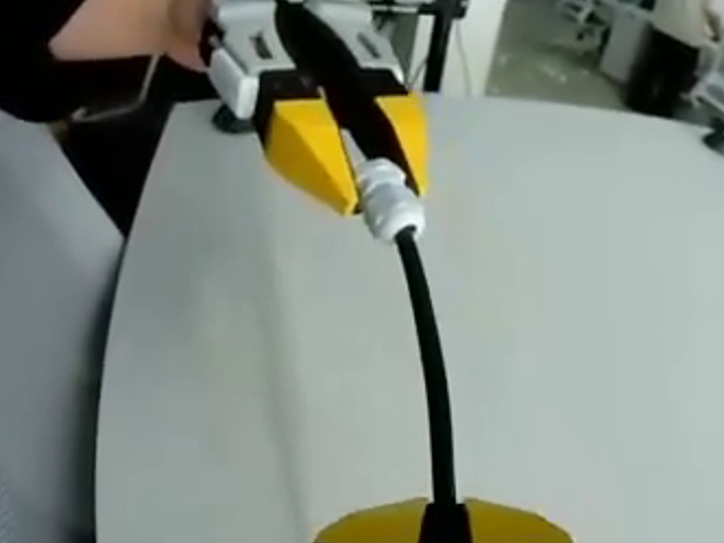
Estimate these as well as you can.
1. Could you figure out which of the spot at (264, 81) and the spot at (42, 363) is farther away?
spot at (42, 363)
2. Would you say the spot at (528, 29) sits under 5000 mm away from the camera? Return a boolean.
true
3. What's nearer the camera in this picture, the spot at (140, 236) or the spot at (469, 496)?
spot at (469, 496)
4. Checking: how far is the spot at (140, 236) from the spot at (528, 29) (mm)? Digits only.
4713
